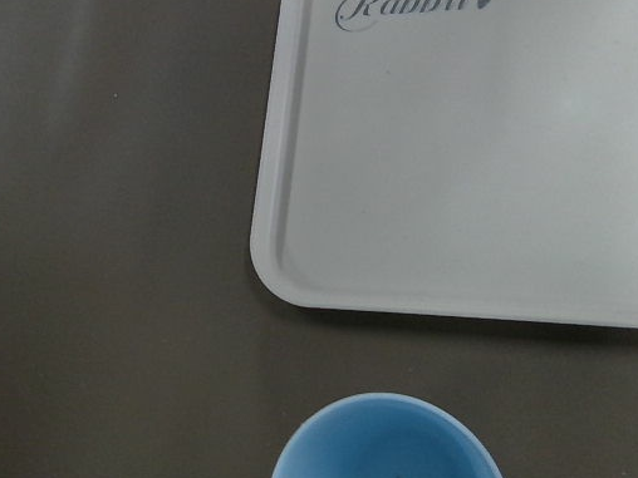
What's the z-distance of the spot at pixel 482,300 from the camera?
Roughly 271 mm from the viewpoint.

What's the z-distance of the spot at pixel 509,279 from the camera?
Roughly 271 mm from the viewpoint.

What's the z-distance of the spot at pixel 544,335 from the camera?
Roughly 262 mm from the viewpoint.

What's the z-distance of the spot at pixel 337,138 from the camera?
Roughly 310 mm from the viewpoint.

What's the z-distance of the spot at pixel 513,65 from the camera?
Roughly 297 mm from the viewpoint.

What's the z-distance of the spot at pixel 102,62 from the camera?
Roughly 360 mm from the viewpoint.

